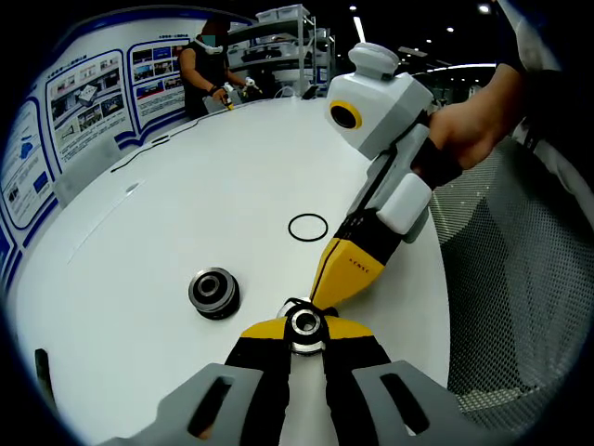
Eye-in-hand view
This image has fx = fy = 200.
The straight-line distance between the metal wheel located at (303, 322) and the counter located at (185, 187) is 31 centimetres.
Seen from the camera, the point at (272, 263) lies at a depth of 18 centimetres.
Out of the counter located at (185, 187) and the metal wheel located at (303, 322), the one further from the camera is the counter.
Measured from the camera, the point at (417, 327) is 12 centimetres away.
Measured in 3D, the distance from the point at (286, 187) to the point at (406, 302) is 22 centimetres.
When the point at (406, 302) and the point at (315, 200) are compared by camera distance, the farther is the point at (315, 200).
Between the point at (417, 327) and the point at (288, 150), the distance is 38 centimetres.
The camera sees the point at (286, 187) at a depth of 28 centimetres.
